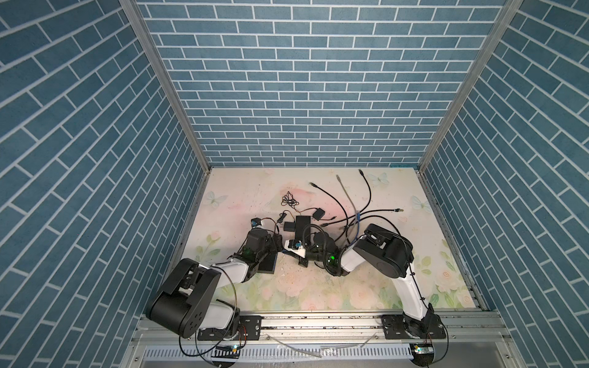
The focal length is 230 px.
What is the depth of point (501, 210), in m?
0.767
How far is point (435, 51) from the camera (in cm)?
83.6
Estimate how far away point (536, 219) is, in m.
0.653
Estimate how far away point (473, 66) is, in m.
0.864
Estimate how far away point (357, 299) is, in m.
0.814
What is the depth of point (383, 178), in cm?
120.9
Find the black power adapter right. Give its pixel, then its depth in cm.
(319, 212), 103.6 cm
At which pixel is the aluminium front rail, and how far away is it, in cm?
(259, 328), 74.6 cm
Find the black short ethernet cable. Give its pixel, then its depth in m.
(312, 184), 1.159 m
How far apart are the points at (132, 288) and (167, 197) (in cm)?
34.2
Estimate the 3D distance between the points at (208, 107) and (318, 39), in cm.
54.4
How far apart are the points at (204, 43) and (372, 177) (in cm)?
94.2
